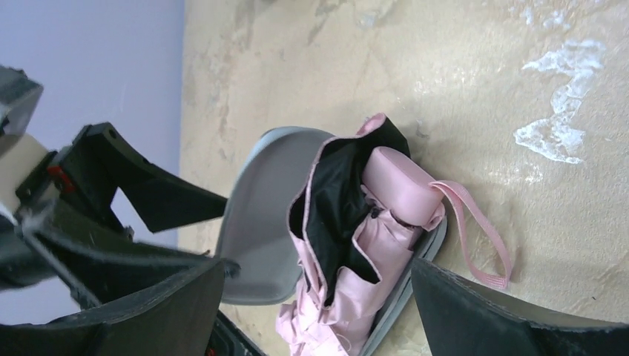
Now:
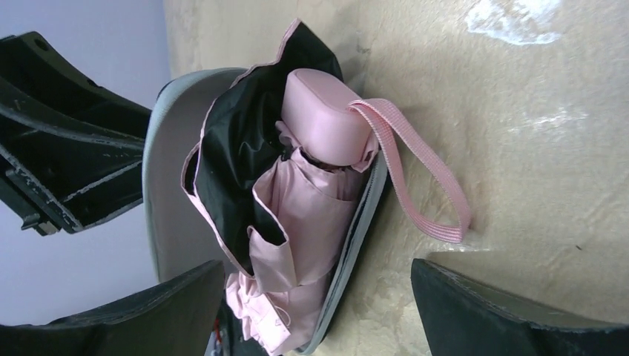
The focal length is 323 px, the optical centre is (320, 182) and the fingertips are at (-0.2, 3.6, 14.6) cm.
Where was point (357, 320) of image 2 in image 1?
[394, 350]
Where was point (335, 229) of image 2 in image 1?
[397, 273]
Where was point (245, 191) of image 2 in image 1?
[344, 239]
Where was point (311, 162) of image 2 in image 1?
[397, 222]
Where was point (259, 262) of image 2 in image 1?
[343, 296]
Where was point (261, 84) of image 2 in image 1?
[355, 157]
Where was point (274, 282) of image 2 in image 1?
[349, 314]
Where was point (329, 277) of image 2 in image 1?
[379, 312]
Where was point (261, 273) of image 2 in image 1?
[342, 305]
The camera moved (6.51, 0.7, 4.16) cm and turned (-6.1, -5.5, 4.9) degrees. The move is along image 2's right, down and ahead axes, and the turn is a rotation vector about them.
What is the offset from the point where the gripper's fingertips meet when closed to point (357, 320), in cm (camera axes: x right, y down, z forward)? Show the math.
Same point in image 1: (394, 350)
Lens distortion: small
Without the rotation = (394, 350) rotated by (6.1, 5.5, -4.9) degrees = (436, 305)
Shift in x = 436 - 357 = 79 px
Pixels from centre = 436 - 320 = 116 px
Depth = (focal length * move right - pixels from centre * move ahead) / shift = (323 * 6.51 - 116 * 4.16) / 79 = (2102.73 - 482.56) / 79 = 1620.17 / 79 = 20.5 cm
Right of the camera = (x - centre x) * depth / focal length = (357 - 320) * 20.5 / 323 = 2.3 cm
Down from the camera = (y - centre y) * depth / focal length = (320 - 182) * 20.5 / 323 = 8.8 cm
From the fingertips = (right, down, depth) - fingertips = (2.3, 8.8, 20.5) - (-0.2, 3.6, 14.6) = (2.5, 5.2, 5.9) cm
Between the fingers? no
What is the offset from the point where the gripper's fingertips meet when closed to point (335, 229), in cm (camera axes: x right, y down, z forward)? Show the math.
Same point in image 1: (397, 273)
Lens distortion: small
Without the rotation = (397, 273) rotated by (6.1, 5.5, -4.9) degrees = (435, 231)
Shift in x = 435 - 335 = 100 px
Pixels from centre = 435 - 320 = 115 px
Depth = (focal length * move right - pixels from centre * move ahead) / shift = (323 * 6.51 - 115 * 4.16) / 100 = (2102.73 - 478.4) / 100 = 1624.33 / 100 = 16.2 cm
Right of the camera = (x - centre x) * depth / focal length = (335 - 320) * 16.2 / 323 = 0.8 cm
Down from the camera = (y - centre y) * depth / focal length = (229 - 182) * 16.2 / 323 = 2.4 cm
From the fingertips = (right, down, depth) - fingertips = (0.8, 2.4, 16.2) - (-0.2, 3.6, 14.6) = (1.0, -1.2, 1.6) cm
Between the fingers? no
